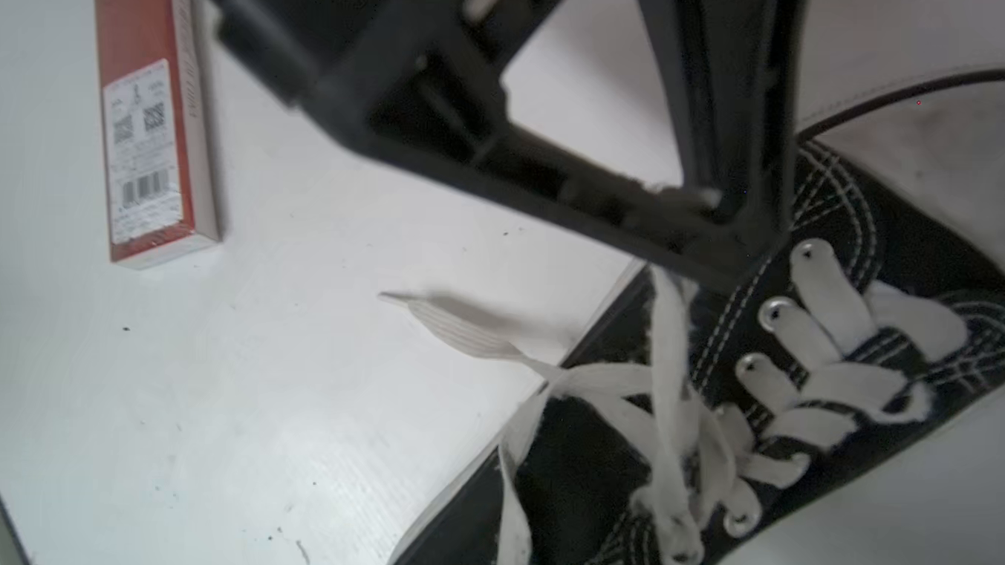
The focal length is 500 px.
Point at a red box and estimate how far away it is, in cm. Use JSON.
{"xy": [154, 118], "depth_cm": 22.7}
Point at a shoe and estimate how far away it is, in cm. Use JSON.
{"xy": [714, 409], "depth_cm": 14.2}
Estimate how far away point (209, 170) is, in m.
0.235
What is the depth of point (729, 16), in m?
0.068
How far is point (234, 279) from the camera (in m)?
0.224
